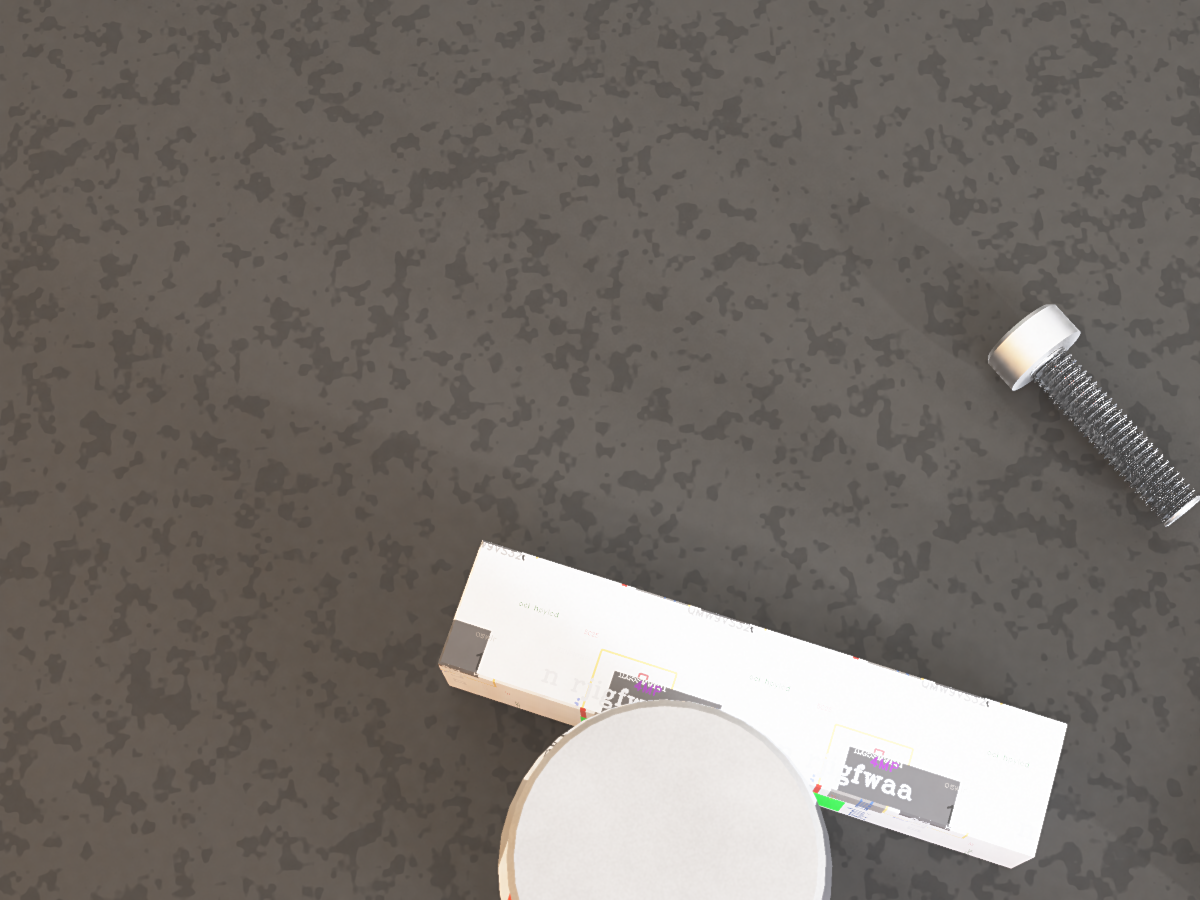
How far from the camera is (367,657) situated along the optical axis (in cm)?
60.8

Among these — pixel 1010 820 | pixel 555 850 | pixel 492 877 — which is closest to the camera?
pixel 555 850

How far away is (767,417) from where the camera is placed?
0.63 m

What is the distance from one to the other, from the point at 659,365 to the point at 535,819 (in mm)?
234

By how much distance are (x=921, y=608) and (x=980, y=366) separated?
0.301 feet

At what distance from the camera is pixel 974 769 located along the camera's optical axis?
0.55 metres

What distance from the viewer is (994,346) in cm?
61.7

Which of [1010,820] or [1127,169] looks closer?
[1010,820]

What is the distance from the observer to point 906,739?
1.829 feet

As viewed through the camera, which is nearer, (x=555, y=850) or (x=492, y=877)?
(x=555, y=850)

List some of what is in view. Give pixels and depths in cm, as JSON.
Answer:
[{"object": "bolt", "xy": [1086, 405], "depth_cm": 60.9}]

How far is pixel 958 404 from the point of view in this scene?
632mm

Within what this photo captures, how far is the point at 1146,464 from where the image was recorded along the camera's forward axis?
0.60m

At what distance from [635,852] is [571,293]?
261 millimetres

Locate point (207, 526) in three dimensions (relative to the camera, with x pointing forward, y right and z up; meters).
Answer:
(0.624, -0.137, -0.027)

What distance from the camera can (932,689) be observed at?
22.14 inches

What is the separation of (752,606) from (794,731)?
63mm

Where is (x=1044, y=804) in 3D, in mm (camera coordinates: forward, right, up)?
(550, 137, -109)
